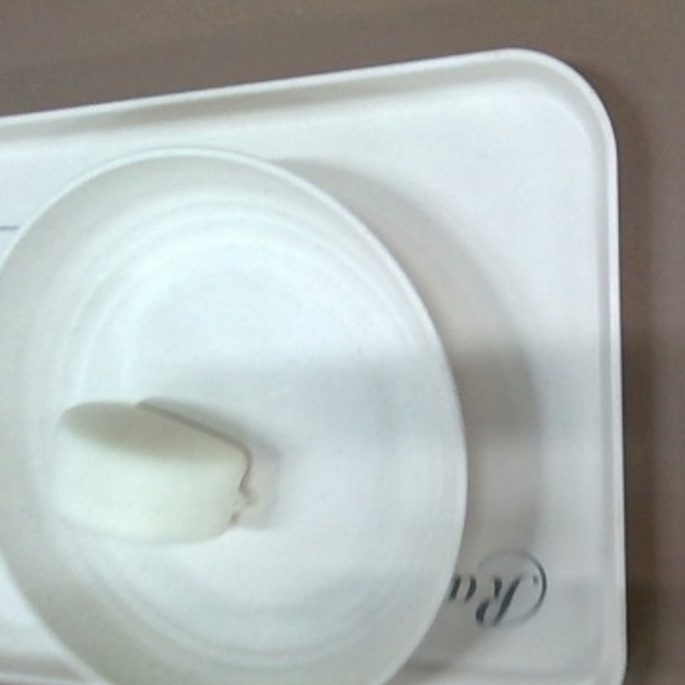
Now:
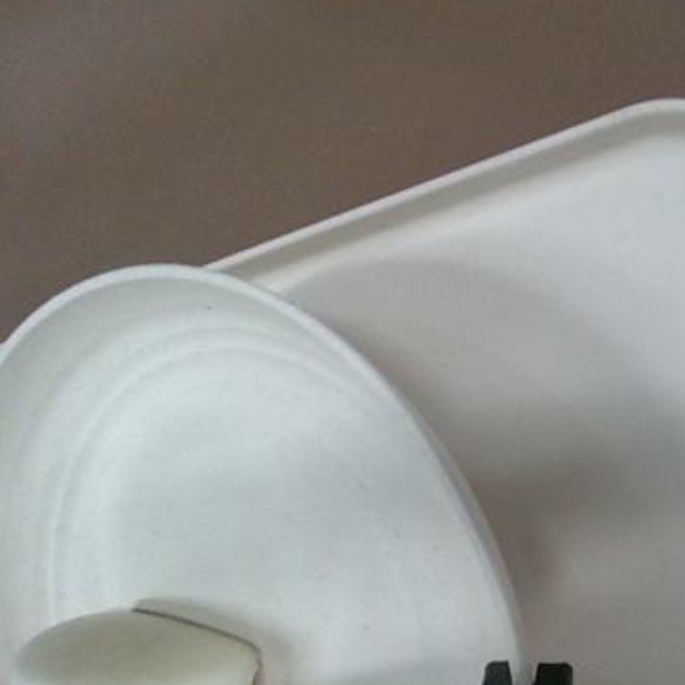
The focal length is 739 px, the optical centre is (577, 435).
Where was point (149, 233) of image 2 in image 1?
[86, 58]
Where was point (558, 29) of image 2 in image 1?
out of view
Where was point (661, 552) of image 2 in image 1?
[470, 416]
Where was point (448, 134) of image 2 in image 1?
[360, 35]
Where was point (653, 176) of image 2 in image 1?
[516, 112]
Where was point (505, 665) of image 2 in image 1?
on the gripper
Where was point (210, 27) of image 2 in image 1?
out of view
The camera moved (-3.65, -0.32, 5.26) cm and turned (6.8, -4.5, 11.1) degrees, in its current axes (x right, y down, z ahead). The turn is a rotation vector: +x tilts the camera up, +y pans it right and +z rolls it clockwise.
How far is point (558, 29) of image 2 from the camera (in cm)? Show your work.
In image 1: out of view, so can't triangulate
Estimated depth ≈ 19.7 cm
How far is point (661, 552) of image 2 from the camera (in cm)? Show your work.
In image 1: (470, 416)
Lens distortion: small
Corrected for the turn = (470, 416) rotated by (-6.8, 4.5, -11.1) degrees = (535, 519)
Parallax in x = 535 − 661 = -126 px
Pixels from centre = 535 − 577 = -42 px
Depth = (focal length × move right − pixels from centre × move ahead) / parallax = (739 × (-3.65) − (-42) × 5.26) / (-126) = (-2697.35 − (-220.92)) / (-126) = -2476.43 / (-126) = 19.7 cm
